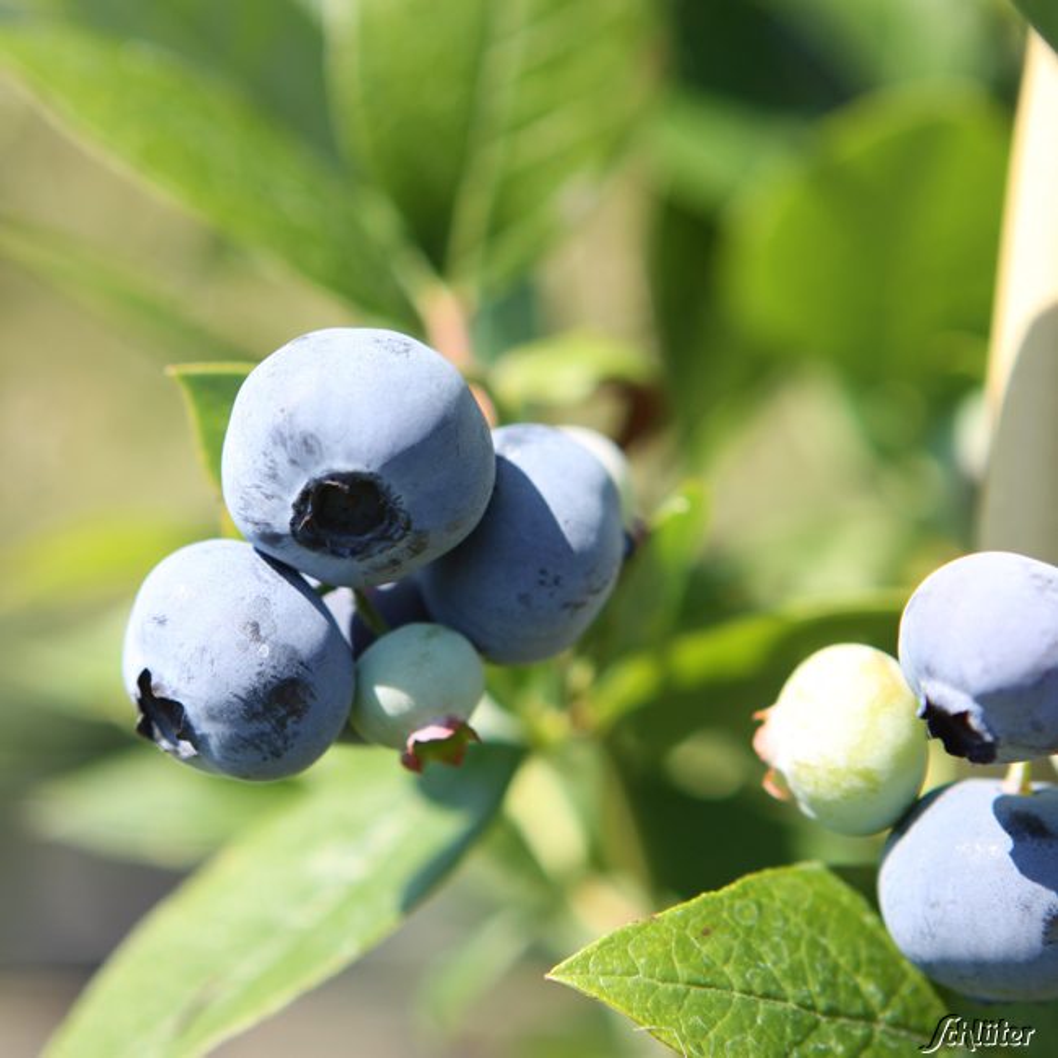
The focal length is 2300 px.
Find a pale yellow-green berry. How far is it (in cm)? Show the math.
Pixel: (845, 739)
Edge pixels: (832, 647), (858, 834)
Span in pixels = √((858 - 832)² + (834 - 647)²) = 189 px
Real span ≈ 1.2 cm
Depth = focal length · real span / span in pixels = 2300 · 1.2 / 189 = 14.6 cm
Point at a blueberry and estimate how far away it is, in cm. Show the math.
Pixel: (355, 454)
Edge pixels: (225, 448), (492, 464)
Span in pixels = √((492 - 225)² + (464 - 448)²) = 267 px
Real span ≈ 1.6 cm
Depth = focal length · real span / span in pixels = 2300 · 1.6 / 267 = 13.8 cm
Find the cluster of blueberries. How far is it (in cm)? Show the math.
Pixel: (371, 562)
Edge pixels: (137, 728), (581, 430)
Span in pixels = √((581 - 137)² + (728 - 430)²) = 535 px
Real span ≈ 3.3 cm
Depth = focal length · real span / span in pixels = 2300 · 3.3 / 535 = 14.2 cm
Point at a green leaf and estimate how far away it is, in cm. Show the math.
Pixel: (762, 972)
Edge pixels: (563, 962), (928, 985)
Span in pixels = √((928 - 563)² + (985 - 962)²) = 366 px
Real span ≈ 2.4 cm
Depth = focal length · real span / span in pixels = 2300 · 2.4 / 366 = 15.1 cm
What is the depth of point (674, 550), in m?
0.178
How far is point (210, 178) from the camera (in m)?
0.199
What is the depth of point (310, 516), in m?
0.138
